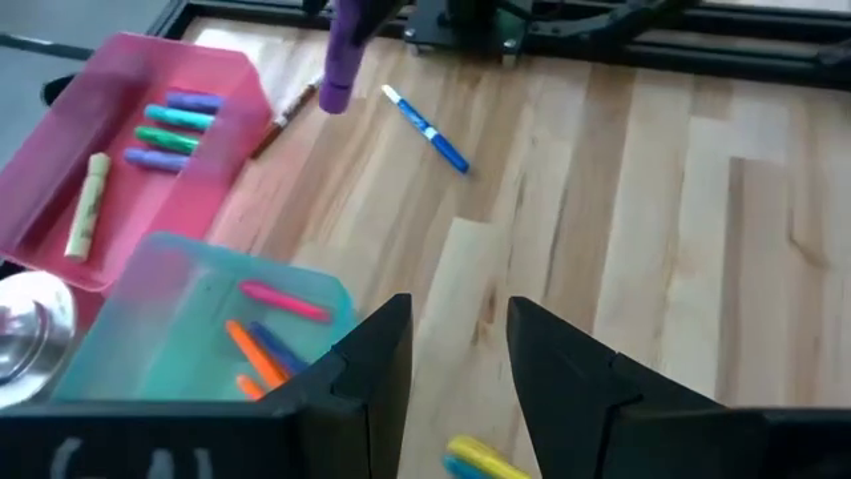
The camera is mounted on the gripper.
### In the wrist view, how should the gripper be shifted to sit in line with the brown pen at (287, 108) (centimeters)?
left 16.1, then up 3.4

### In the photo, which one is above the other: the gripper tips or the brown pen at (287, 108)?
the brown pen at (287, 108)

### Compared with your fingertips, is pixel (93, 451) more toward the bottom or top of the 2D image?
bottom

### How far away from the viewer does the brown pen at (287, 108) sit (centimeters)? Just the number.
45.5

